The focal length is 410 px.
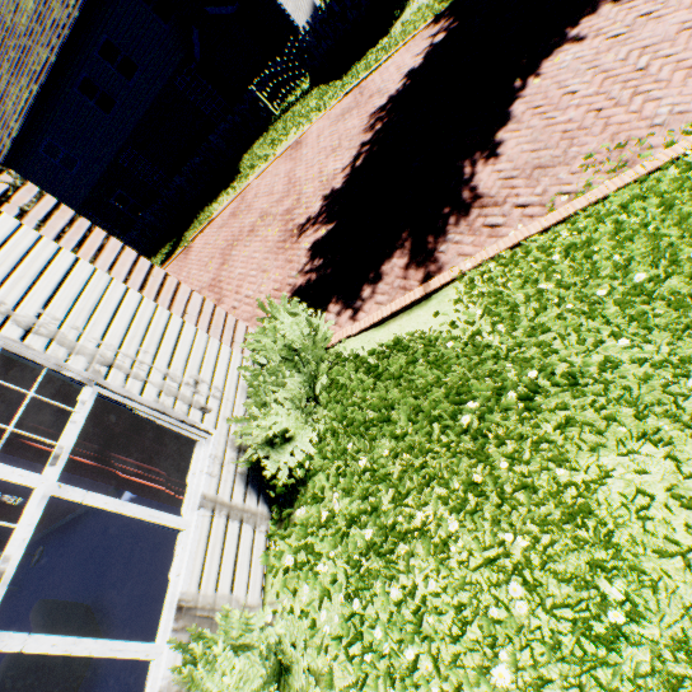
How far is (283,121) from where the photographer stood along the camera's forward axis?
15.6 m

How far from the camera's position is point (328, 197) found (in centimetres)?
896

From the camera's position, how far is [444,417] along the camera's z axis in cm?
347

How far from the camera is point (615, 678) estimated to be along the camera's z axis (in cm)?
217

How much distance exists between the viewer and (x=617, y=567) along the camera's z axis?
2458 mm

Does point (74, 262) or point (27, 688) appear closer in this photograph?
point (74, 262)

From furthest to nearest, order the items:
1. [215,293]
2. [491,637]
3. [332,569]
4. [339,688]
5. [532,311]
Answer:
[215,293] > [532,311] > [332,569] > [339,688] > [491,637]

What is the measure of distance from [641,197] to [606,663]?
159 inches

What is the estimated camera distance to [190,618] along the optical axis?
324cm

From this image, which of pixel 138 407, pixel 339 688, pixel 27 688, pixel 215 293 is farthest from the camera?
pixel 215 293

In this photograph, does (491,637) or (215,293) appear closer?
(491,637)

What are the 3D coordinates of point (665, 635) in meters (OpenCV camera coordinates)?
(1.78, 1.61, 2.20)

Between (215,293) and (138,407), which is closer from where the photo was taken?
(138,407)

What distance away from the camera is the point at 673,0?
5661 mm

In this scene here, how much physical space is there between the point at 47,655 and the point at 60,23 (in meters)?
22.5

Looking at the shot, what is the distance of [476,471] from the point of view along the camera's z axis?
3126 mm

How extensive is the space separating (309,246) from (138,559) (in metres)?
6.05

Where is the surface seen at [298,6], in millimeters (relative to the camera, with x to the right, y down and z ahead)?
(-2163, -15403, 18965)

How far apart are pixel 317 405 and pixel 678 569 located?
3.39 m

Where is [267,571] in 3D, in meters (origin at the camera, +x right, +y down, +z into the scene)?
(-0.75, 2.18, 3.87)

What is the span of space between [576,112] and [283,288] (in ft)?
17.6

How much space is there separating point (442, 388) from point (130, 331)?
314 centimetres

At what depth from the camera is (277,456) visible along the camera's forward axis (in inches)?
164
